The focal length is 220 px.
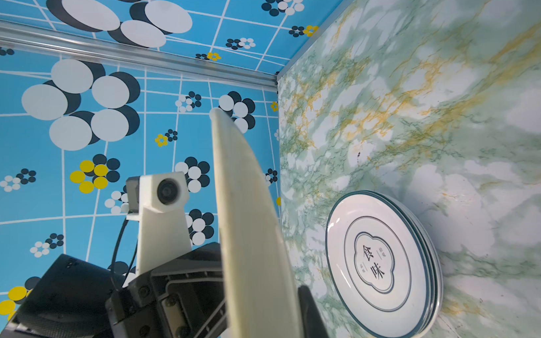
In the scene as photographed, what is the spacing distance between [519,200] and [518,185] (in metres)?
0.013

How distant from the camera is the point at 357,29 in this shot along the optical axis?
14.58 inches

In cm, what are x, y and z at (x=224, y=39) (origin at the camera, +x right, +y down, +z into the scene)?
(-11.1, -29.2, 54.5)

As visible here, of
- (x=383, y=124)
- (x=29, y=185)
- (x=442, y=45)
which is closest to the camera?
(x=442, y=45)

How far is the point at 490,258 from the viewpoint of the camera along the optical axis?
208 mm

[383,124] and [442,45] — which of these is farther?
[383,124]

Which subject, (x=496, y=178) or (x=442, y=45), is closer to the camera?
(x=496, y=178)

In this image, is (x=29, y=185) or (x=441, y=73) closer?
(x=441, y=73)

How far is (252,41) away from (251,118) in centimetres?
20.6

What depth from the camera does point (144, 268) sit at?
0.565ft

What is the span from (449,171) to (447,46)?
132 mm

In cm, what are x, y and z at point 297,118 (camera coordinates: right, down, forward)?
(6.5, -11.3, 53.3)

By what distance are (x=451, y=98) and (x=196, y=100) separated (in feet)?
1.904

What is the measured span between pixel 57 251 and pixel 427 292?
0.699m

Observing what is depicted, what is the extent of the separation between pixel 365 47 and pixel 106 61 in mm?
597

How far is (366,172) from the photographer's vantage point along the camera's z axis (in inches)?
13.57

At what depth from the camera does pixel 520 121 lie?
0.632 ft

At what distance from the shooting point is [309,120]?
48.8 centimetres

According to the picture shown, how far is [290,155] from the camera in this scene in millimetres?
558

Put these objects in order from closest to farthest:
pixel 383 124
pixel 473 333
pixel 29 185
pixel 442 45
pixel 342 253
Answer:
pixel 473 333, pixel 442 45, pixel 383 124, pixel 342 253, pixel 29 185

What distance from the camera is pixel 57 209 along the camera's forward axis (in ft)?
1.662

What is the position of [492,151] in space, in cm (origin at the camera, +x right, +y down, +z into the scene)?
(21.5, -1.6, 20.9)

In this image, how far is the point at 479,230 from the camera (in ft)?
0.709
